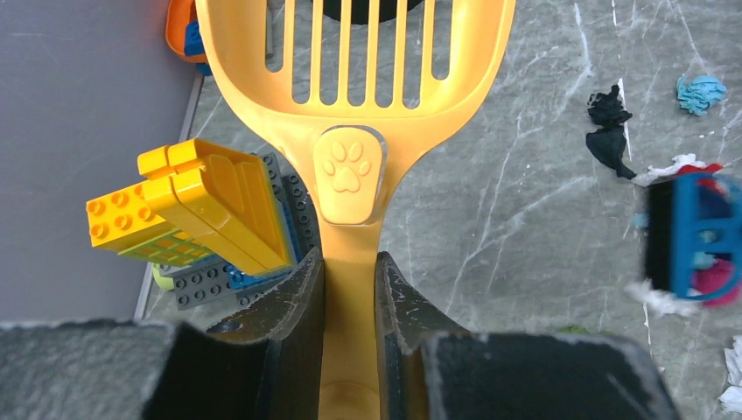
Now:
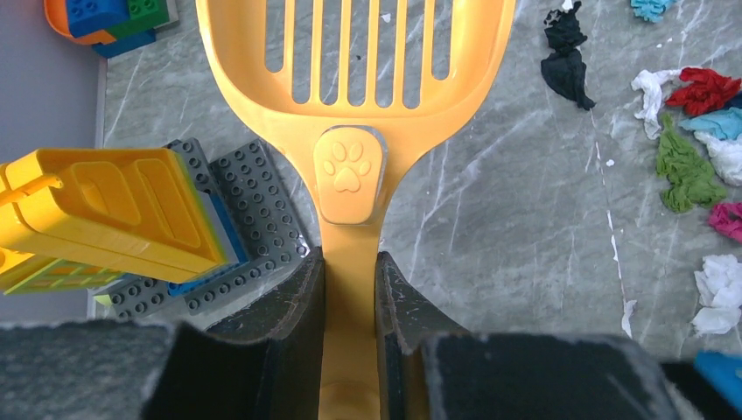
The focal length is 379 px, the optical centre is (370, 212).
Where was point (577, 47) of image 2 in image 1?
[623, 125]
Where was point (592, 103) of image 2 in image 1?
[632, 174]
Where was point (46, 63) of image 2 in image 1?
[156, 73]
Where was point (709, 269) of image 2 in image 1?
[738, 348]
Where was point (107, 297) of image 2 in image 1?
[170, 280]
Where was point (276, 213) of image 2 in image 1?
hidden
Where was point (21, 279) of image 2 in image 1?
[135, 244]
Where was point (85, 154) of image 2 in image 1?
[216, 149]
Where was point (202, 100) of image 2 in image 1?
hidden
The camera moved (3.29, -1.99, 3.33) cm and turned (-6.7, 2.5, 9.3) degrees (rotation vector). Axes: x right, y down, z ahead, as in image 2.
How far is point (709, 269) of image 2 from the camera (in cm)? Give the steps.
Same point in image 1: (738, 348)
Lens distortion: small
With the camera's turn undone = (738, 348) rotated by (6.7, -2.5, -9.3) degrees = (711, 240)
Disparity in y = 240 - 269 = -29 px
Pixels from centre = 240 - 212 = 28 px
Depth = (focal length * move down - pixels from centre * move ahead) / disparity = (379 * (-1.99) - 28 * 3.33) / (-29) = (-754.21 - 93.24) / (-29) = -847.45 / (-29) = 29.2 cm
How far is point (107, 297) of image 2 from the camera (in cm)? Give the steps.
Same point in image 1: (170, 280)
Lens distortion: small
With the camera's turn undone = (170, 280) rotated by (6.7, -2.5, -9.3) degrees = (163, 269)
Disparity in x = 163 - 107 = 56 px
Pixels from centre = 163 - 370 = -207 px
Depth = (focal length * move right - pixels from centre * move ahead) / disparity = (379 * 3.29 - (-207) * 3.33) / 56 = (1246.91 - (-689.31)) / 56 = 1936.22 / 56 = 34.6 cm
